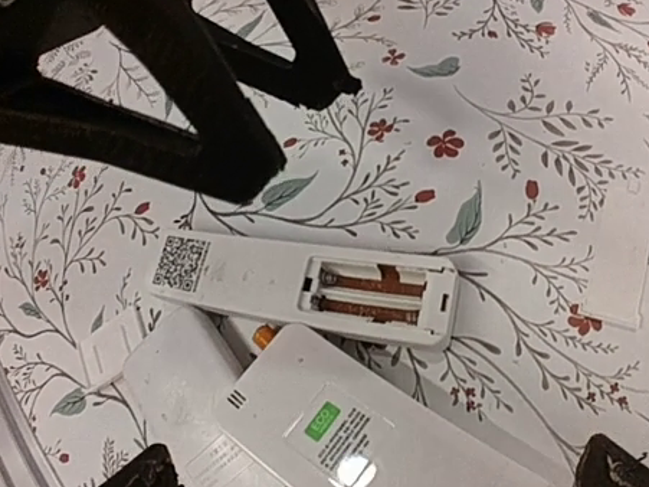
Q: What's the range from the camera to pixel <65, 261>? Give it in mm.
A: Approx. 295 millimeters.
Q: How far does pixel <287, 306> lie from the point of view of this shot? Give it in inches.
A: Approx. 8.0 inches.
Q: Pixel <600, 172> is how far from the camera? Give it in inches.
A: Approx. 7.7 inches.
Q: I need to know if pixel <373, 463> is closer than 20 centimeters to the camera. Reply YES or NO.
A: YES.
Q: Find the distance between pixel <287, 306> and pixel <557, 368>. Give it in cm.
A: Approx. 11.3 centimeters.
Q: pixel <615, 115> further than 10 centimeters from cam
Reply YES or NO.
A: YES.
